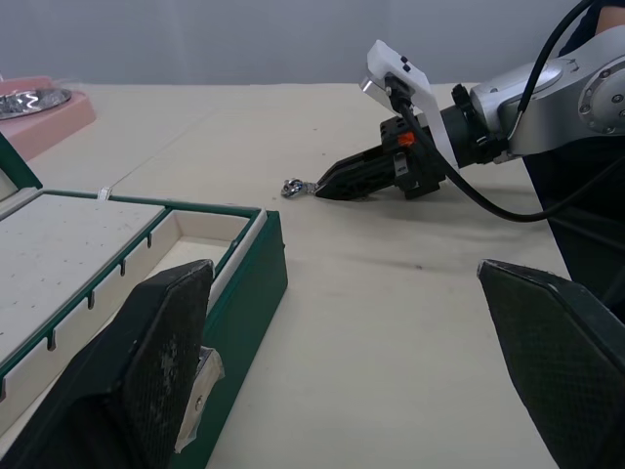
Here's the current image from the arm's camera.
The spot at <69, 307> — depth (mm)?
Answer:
It's 165 mm away.
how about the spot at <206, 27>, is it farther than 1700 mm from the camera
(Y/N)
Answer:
N.
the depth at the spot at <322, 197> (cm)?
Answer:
The depth is 33.1 cm.
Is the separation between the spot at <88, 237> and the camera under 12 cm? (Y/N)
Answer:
N.
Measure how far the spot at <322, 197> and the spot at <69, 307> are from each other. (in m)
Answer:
approx 0.211 m
